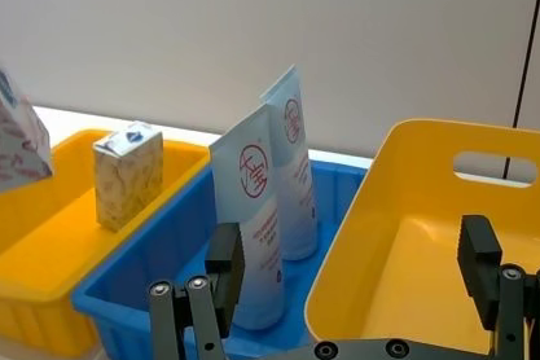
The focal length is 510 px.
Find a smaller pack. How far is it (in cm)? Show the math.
Position in the image: (127, 174)
Endpoints: (93, 176), (162, 176)
Span in the image = 162 − 93 = 69 px
Physical span ≈ 6.5 cm
Distance from the camera = focal length × physical span / span in the image = 510 × 6.5 / 69 = 48.0 cm
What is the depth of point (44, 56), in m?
0.73
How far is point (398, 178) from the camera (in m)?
0.46
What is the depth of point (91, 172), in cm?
56.4
